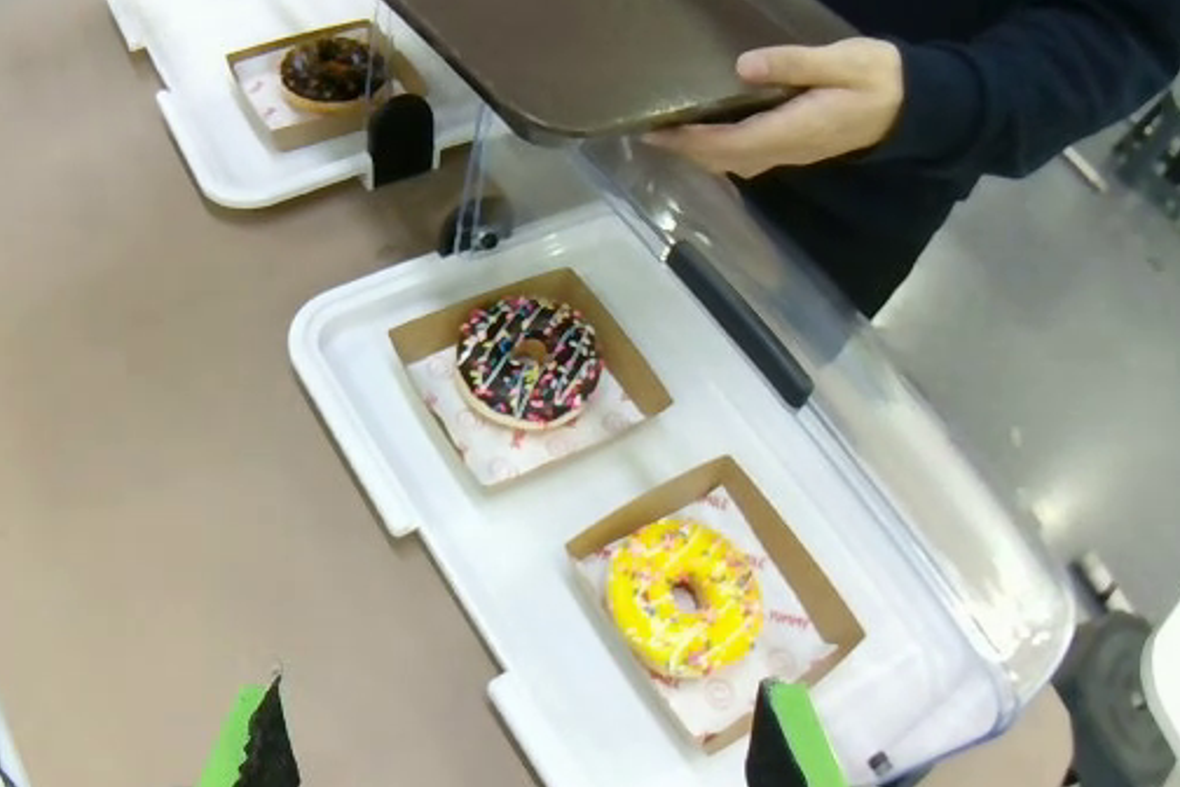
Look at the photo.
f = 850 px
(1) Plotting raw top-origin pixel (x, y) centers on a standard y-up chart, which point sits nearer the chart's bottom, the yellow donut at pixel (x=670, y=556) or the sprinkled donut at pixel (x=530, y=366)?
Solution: the sprinkled donut
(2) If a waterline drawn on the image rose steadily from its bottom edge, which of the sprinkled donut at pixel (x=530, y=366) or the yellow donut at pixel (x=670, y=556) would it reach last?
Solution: the sprinkled donut
